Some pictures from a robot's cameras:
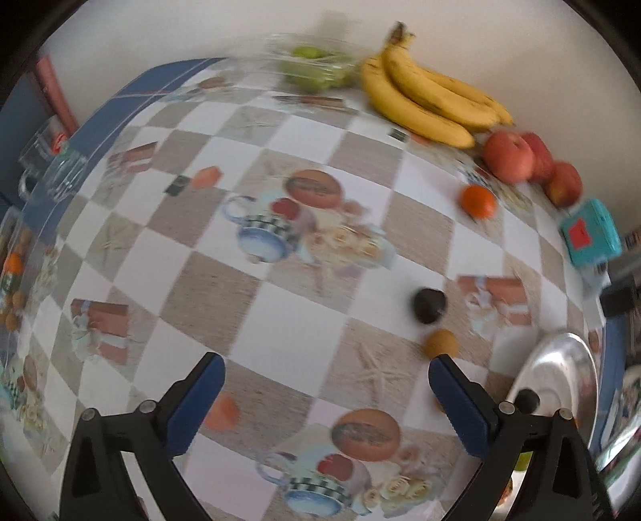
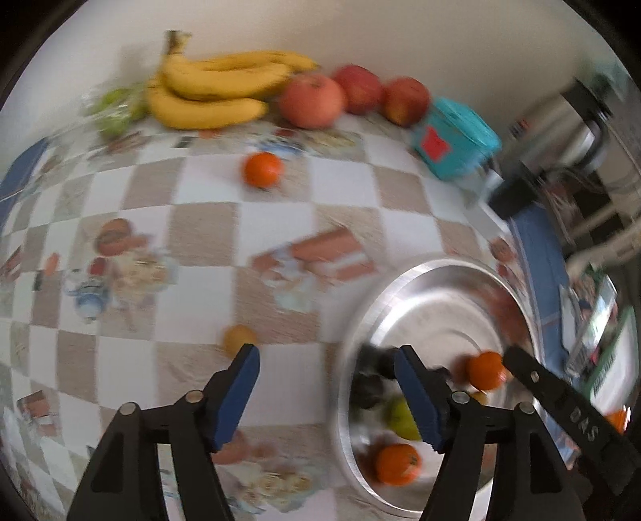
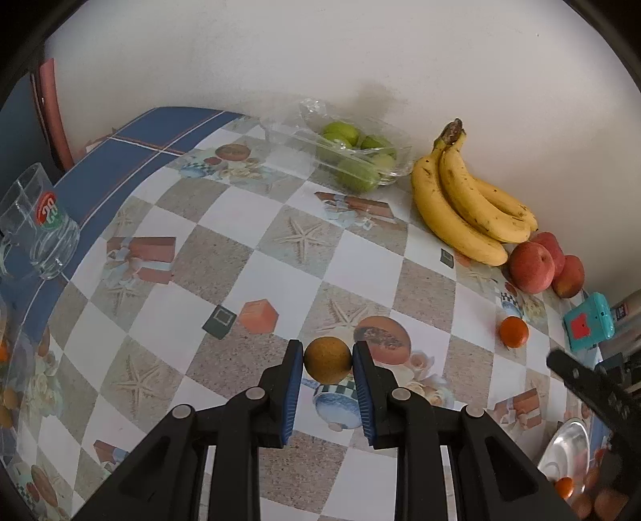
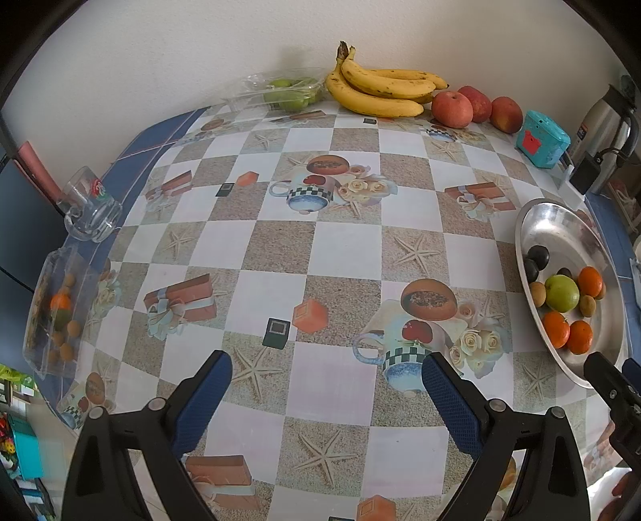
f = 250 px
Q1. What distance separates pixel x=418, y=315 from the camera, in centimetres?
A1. Around 19.9 centimetres.

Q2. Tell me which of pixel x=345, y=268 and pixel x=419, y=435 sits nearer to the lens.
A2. Pixel x=419, y=435.

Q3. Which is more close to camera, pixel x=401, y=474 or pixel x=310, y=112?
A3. Pixel x=401, y=474.

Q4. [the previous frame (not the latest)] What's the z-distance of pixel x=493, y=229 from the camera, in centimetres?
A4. Around 23.7 centimetres.

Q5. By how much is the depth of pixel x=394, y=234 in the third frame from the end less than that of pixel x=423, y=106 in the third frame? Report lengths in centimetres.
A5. 4.2 centimetres.

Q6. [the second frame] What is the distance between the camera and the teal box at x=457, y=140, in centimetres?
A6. Around 21.6 centimetres.

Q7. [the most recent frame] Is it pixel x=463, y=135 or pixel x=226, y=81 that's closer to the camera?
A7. Pixel x=463, y=135.

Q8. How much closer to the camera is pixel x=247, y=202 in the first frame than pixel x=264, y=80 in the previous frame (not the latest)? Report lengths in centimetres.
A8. 10.4 centimetres.

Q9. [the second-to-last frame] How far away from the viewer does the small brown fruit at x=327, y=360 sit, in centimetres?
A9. Around 11.5 centimetres.

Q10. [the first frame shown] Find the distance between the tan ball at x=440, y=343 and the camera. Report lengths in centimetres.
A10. Around 15.3 centimetres.

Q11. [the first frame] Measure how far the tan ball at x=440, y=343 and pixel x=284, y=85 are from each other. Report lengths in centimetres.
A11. Around 36.9 centimetres.

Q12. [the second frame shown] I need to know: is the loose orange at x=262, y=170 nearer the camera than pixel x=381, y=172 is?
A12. Yes.

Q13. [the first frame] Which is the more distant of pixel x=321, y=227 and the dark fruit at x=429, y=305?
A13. Pixel x=321, y=227.

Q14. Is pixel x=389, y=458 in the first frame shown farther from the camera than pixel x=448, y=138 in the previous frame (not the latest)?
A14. No.

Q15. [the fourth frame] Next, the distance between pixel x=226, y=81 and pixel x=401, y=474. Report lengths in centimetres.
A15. Around 72.6 centimetres.

